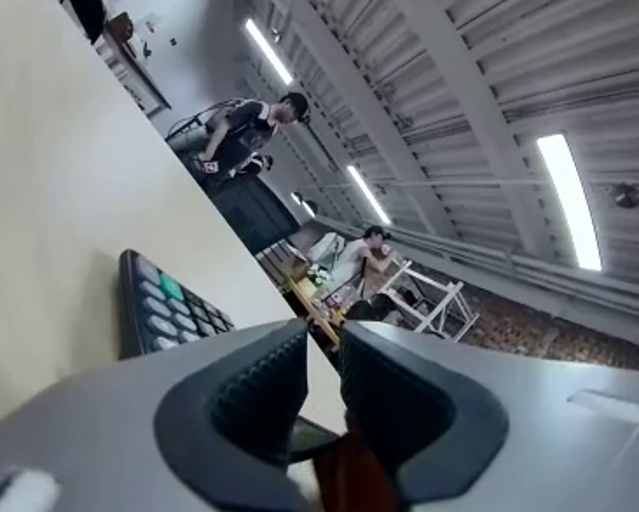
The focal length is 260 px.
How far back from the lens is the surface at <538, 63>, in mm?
approximately 1274 millimetres

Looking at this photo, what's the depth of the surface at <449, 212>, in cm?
approximately 383.4 centimetres

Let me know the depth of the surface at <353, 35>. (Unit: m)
approximately 2.513 metres

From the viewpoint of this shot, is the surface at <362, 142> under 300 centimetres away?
no

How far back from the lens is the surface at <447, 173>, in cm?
approximately 324.1 centimetres

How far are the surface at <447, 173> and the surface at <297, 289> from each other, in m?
approximately 2.811 metres

